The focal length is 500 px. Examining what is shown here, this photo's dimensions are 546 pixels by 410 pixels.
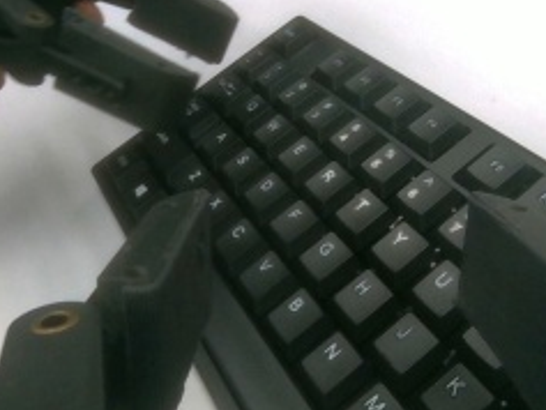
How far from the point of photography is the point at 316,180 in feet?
0.59

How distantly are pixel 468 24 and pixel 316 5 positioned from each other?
88 mm

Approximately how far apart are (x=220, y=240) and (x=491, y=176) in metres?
0.09

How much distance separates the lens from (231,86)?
231 mm

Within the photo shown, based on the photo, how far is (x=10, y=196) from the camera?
0.27 metres

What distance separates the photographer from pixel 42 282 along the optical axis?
0.739 feet

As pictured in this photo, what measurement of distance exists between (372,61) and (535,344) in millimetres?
159

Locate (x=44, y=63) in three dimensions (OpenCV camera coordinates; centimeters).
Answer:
(-6.7, -4.2, 14.8)

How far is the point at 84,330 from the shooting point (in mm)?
68

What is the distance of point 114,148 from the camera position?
0.26m

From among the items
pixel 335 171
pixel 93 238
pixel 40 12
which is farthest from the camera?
pixel 93 238

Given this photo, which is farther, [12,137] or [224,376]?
[12,137]

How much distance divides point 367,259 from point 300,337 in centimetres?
3.3

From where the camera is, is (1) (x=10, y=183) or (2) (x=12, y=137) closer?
(1) (x=10, y=183)

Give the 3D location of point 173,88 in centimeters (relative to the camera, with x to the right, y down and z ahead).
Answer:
(-3.0, -3.6, 15.4)

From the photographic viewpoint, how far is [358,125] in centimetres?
18.8

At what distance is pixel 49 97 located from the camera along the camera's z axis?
0.31 m

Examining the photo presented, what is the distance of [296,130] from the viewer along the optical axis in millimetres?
199

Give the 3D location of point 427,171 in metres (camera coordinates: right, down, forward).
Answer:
(0.052, -0.011, 0.165)

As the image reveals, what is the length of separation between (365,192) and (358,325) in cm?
4.7

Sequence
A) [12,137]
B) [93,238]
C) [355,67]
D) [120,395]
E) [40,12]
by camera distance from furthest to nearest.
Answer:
[12,137], [93,238], [355,67], [40,12], [120,395]

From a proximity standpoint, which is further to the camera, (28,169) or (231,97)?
(28,169)

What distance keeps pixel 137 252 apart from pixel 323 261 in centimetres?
8.9
